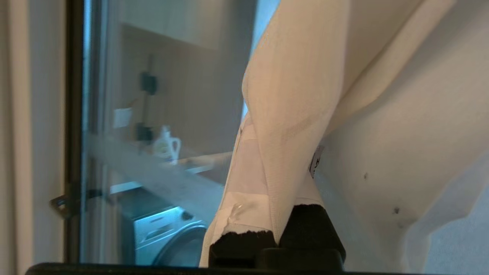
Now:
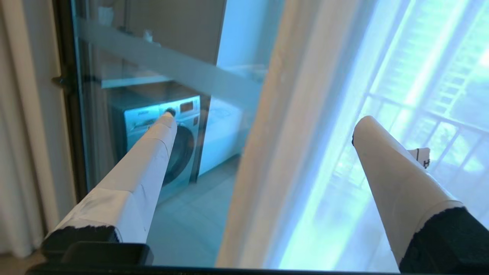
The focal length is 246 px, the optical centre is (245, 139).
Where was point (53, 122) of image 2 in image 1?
[46, 250]
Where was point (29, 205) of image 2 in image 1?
out of view
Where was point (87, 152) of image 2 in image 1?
out of view
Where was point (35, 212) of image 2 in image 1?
out of view
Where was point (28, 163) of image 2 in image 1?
out of view
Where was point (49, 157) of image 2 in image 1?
out of view
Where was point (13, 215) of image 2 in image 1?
out of view
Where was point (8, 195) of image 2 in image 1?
out of view
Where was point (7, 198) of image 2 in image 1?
out of view
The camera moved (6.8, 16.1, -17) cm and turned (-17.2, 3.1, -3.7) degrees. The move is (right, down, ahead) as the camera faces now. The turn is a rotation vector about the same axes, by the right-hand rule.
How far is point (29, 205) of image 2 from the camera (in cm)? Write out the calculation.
Same point in image 1: out of view, so can't triangulate
Depth ≈ 129.6 cm
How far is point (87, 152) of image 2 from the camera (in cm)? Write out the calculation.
Same point in image 1: out of view, so can't triangulate
Depth ≈ 113.5 cm
